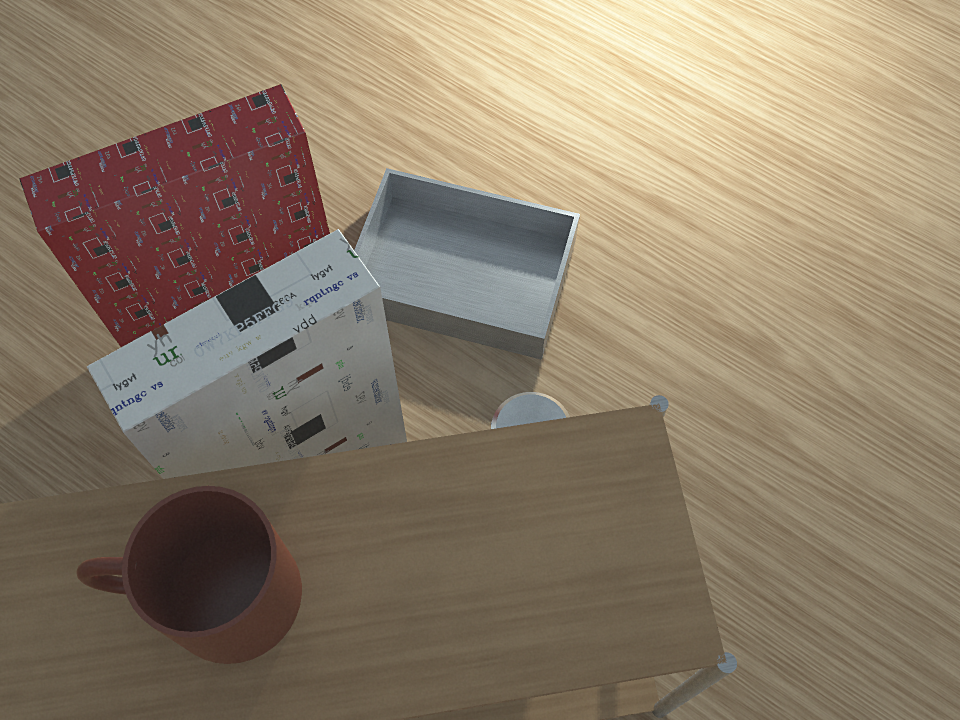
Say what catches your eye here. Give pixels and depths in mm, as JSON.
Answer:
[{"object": "box", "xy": [262, 370], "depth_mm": 656}, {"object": "mug", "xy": [206, 575], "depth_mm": 626}]

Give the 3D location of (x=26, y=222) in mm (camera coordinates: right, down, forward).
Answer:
(-462, -140, 1033)

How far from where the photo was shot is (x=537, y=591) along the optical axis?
0.63 metres

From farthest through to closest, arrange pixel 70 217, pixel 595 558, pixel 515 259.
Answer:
pixel 515 259 > pixel 70 217 > pixel 595 558

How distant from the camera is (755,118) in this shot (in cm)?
109.2

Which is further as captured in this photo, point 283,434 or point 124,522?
point 283,434

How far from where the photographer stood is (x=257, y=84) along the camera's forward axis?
1110mm

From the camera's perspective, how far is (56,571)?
0.63 metres

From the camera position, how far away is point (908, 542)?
2.931ft

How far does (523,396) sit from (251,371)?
0.25m

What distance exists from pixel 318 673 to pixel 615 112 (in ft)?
2.33

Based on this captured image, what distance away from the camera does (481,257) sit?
101.3 centimetres

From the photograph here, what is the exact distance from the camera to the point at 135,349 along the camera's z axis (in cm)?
63.9

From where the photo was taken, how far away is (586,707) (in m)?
0.82

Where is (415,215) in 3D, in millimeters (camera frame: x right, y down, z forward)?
(-66, -148, 1034)

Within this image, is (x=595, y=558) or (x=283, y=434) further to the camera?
(x=283, y=434)

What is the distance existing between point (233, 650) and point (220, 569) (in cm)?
6.7

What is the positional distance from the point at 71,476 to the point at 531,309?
17.85 inches
